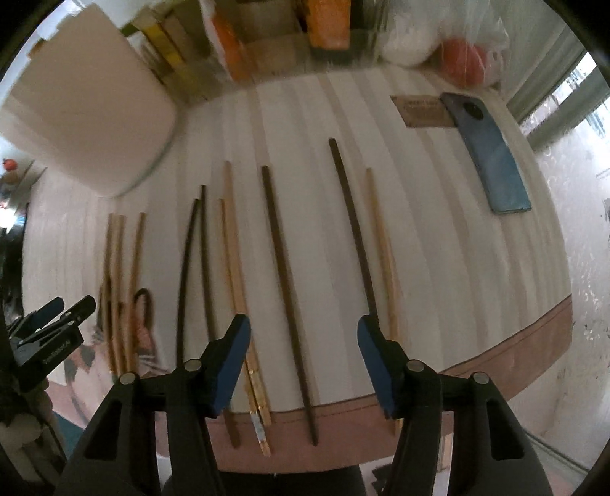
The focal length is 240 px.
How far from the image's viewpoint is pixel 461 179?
7.05 inches

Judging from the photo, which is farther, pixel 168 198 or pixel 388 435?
pixel 168 198

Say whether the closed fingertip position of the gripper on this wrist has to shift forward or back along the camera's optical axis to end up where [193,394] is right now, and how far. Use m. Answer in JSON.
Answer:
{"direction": "back", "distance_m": 0.065}

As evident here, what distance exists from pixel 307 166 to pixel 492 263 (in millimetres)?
194

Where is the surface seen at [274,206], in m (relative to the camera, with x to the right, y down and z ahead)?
(-0.023, -0.044, 0.189)

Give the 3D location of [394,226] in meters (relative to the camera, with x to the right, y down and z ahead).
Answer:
(0.075, -0.027, 0.178)

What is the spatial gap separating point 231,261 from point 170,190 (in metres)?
0.10

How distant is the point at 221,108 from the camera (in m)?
0.21

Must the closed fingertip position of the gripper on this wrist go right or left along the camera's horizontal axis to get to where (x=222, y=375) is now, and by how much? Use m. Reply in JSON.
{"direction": "left", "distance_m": 0.030}

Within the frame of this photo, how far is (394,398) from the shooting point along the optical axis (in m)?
0.06

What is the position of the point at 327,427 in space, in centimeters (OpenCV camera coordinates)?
(2.1, 13.8, 15.9)

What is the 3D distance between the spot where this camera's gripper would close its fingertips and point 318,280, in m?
0.05

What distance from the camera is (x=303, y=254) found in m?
0.18

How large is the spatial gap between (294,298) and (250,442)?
5.55 inches

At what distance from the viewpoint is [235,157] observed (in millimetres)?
197

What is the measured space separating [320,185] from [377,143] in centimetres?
7.1

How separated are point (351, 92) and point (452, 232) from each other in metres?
0.17

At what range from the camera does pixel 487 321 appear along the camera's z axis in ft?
0.53

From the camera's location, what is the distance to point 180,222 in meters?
0.19

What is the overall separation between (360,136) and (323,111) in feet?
0.15

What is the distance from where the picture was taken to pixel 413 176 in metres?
0.18

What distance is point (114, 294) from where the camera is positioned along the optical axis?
191 millimetres

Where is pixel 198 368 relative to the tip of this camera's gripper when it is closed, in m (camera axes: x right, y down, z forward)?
(-0.039, 0.003, -0.056)
